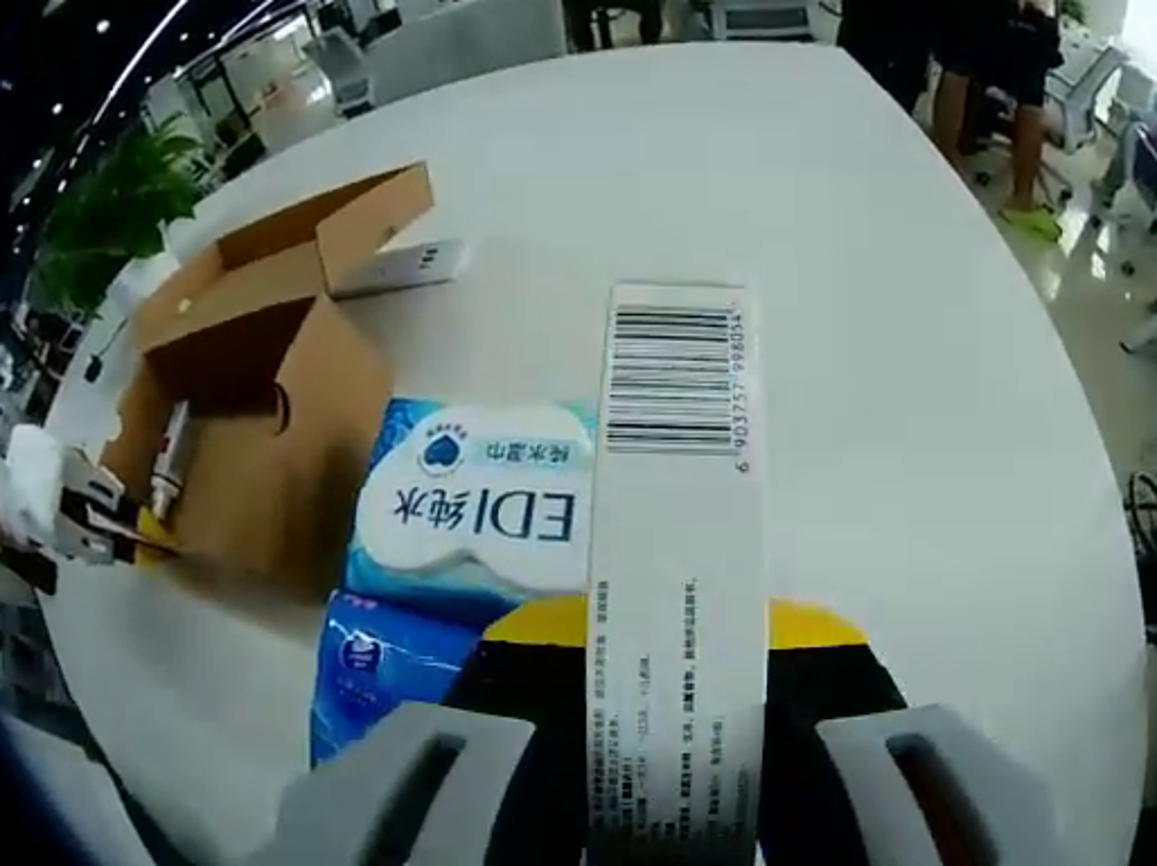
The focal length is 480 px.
> Width of the barcode please. Use inches. Digits only.
0.9
> If I'm looking through this camera, how far away is the barcode (inches)? Digits only.
3.5
